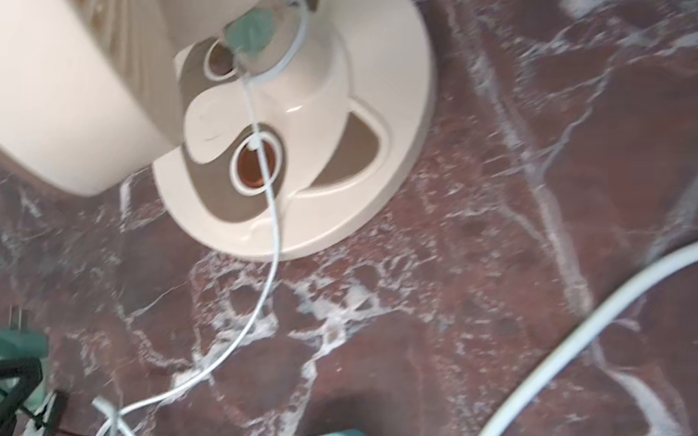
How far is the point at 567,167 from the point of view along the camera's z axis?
0.317m

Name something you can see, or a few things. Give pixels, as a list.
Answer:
- green two-pronged plug adapter [16, 339]

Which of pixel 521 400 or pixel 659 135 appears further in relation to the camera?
pixel 659 135

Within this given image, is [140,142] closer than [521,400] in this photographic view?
Yes

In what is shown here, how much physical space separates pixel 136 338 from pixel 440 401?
22.5 cm

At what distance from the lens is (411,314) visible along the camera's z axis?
0.318 metres

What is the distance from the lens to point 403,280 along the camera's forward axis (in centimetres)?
32.4

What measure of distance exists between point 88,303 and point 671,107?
1.334ft

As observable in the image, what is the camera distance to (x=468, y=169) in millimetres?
331

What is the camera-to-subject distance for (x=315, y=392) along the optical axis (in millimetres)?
320

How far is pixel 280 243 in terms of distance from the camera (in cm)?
33.4

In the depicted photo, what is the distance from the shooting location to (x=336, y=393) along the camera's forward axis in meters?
0.317

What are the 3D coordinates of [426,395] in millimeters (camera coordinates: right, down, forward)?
(38, 93, 304)

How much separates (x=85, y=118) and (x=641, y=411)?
0.897 ft

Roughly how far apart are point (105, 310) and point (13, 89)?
1.031 feet

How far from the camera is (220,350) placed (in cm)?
34.6

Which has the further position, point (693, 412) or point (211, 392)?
point (211, 392)

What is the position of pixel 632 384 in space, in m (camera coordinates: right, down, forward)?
(0.124, 0.073, 0.283)
